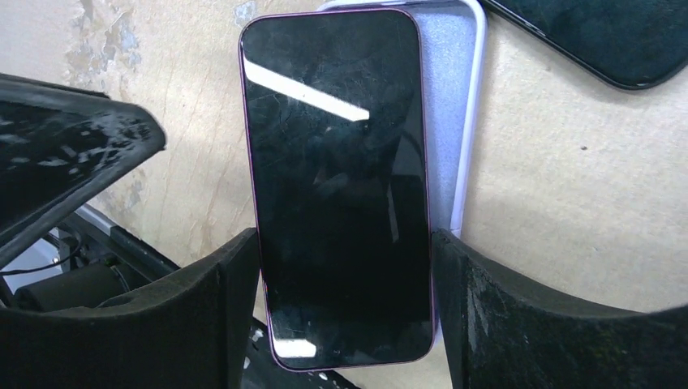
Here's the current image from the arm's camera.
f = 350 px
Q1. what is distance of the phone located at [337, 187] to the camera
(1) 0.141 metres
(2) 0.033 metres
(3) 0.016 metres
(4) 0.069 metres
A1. 1

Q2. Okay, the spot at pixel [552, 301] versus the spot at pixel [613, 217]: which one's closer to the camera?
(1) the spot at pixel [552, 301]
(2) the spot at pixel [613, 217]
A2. 1

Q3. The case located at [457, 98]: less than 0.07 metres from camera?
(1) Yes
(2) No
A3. 2

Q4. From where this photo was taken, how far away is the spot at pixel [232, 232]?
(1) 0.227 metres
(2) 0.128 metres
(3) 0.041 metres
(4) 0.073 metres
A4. 1

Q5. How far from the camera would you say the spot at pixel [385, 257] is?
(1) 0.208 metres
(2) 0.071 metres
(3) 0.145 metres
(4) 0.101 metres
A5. 3

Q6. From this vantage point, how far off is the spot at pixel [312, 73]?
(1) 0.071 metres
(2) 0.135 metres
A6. 2

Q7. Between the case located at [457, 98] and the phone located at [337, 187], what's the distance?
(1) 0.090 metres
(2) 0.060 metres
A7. 2

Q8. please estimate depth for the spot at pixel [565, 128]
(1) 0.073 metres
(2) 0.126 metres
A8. 2

